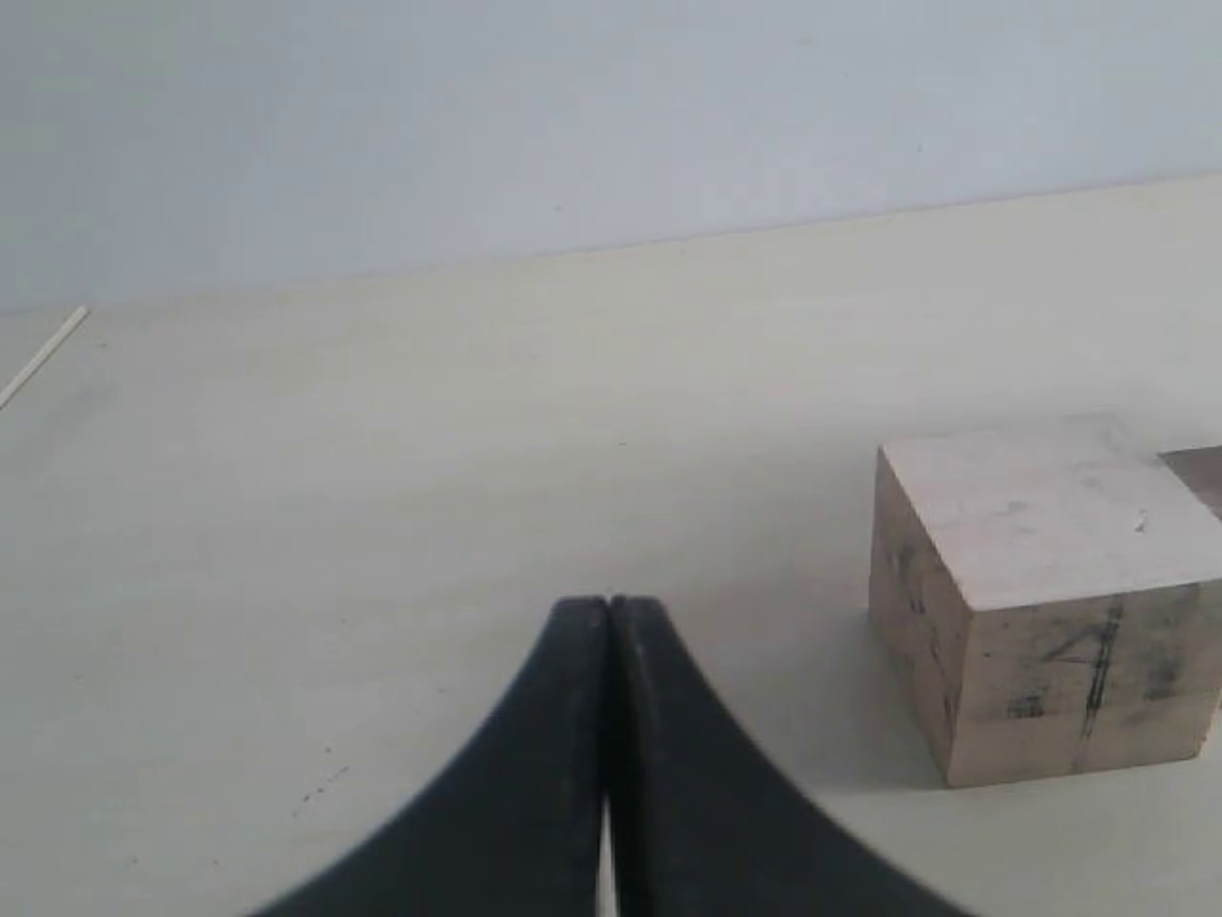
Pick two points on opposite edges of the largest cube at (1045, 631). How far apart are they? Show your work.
True size: about 10.9 cm
Edges: (1045, 426), (1045, 776)
Size in the image = 776 - 426 = 350 px
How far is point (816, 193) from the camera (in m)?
0.649
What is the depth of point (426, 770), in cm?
32.2
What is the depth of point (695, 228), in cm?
66.3
